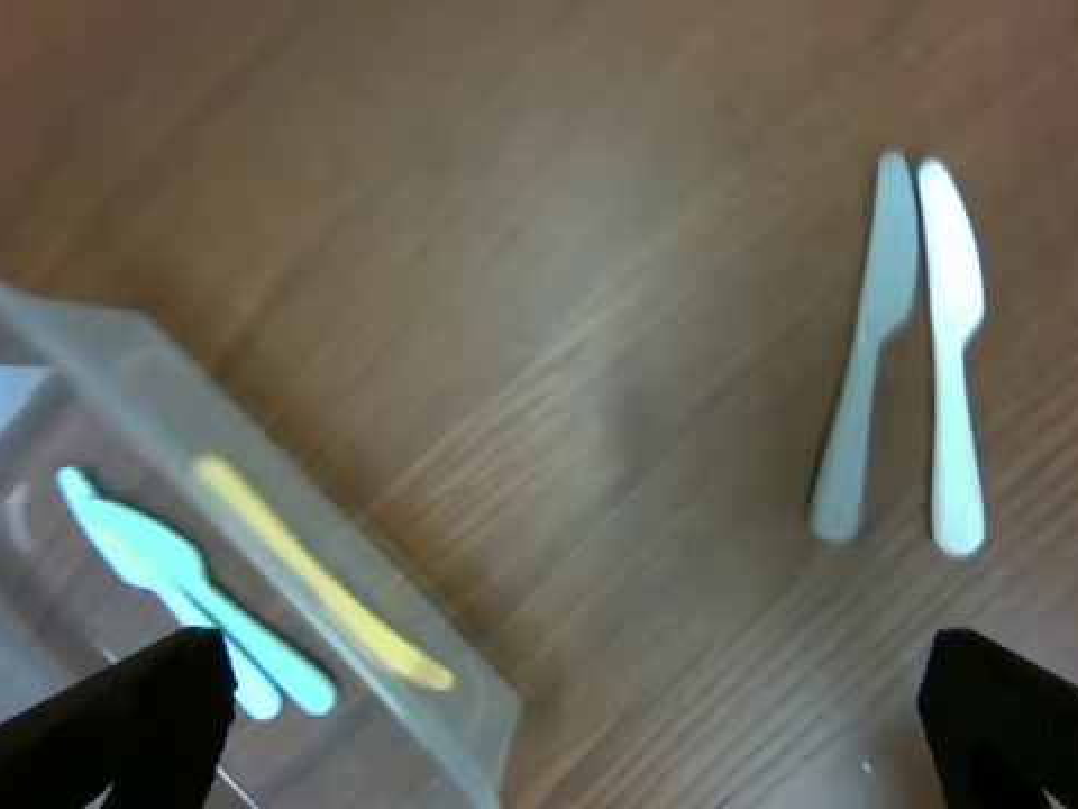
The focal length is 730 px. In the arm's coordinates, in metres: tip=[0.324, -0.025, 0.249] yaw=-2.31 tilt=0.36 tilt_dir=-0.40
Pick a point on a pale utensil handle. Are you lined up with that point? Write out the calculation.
Pale utensil handle: pixel (836, 504)
Going straight down, the gripper lands at: (634, 424)
Gap right in the image ≈ 0.096 m
Gap up in the image ≈ -0.036 m
Image right, in the arm's axes = (cos(yaw), sin(yaw)) = (cos(-2.31), sin(-2.31)) = (-0.674, -0.739)
Image up, in the arm's axes = (-sin(yaw), cos(yaw)) = (0.739, -0.674)
Move = gap right · image right + gap up · image up = 0.096 · (-0.674, -0.739) + (-0.036) · (0.739, -0.674) = (-0.091, -0.047) m
Goal = tip + move = (0.324, -0.025) + (-0.091, -0.047) = (0.233, -0.072) m
Distance to move = √((-0.091)² + (-0.047)²) = 0.102 m
Lined up (within 0.02 m)? 0.102 ≥ 0.02, so no
